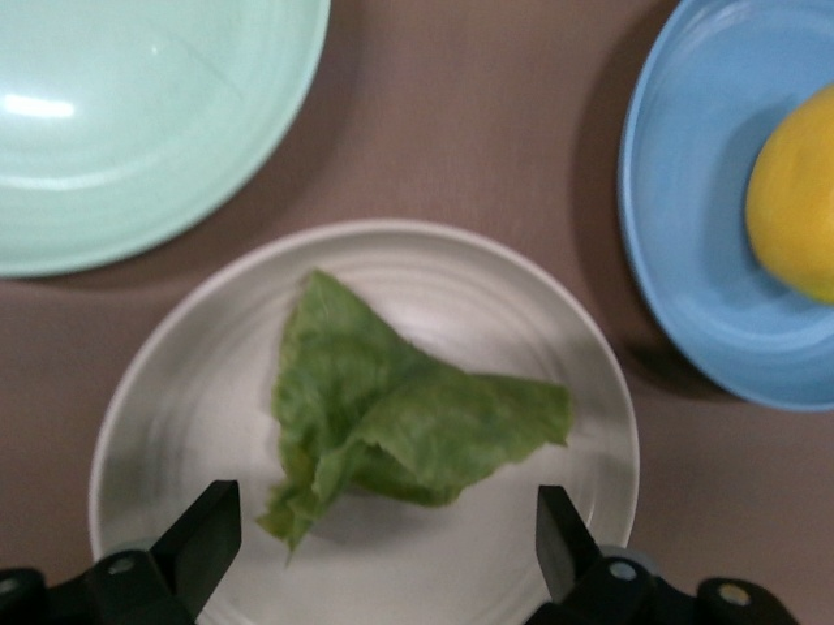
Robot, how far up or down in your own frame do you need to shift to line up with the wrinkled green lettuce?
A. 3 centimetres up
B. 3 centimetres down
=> A.
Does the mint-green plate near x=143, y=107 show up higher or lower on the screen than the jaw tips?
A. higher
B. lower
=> A.
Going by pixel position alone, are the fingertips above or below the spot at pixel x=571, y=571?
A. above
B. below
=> A.
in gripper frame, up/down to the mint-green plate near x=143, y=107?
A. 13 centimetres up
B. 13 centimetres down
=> A.
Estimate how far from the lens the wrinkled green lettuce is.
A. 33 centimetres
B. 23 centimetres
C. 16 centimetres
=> C.
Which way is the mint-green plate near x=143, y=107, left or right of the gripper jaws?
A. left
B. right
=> A.
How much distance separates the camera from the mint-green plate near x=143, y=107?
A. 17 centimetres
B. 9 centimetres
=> A.
